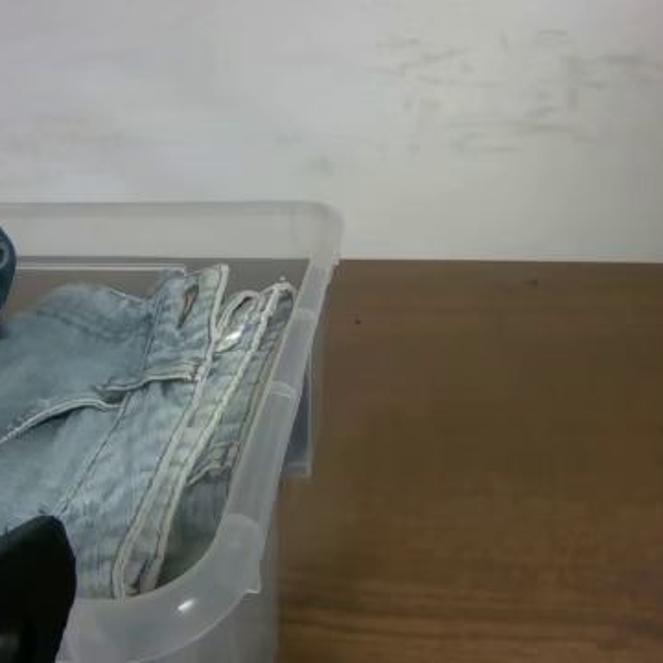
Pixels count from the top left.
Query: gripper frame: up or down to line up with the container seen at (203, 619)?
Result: down
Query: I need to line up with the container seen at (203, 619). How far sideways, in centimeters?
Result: left by 3.2
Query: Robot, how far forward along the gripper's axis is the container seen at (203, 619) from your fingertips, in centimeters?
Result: 1.6
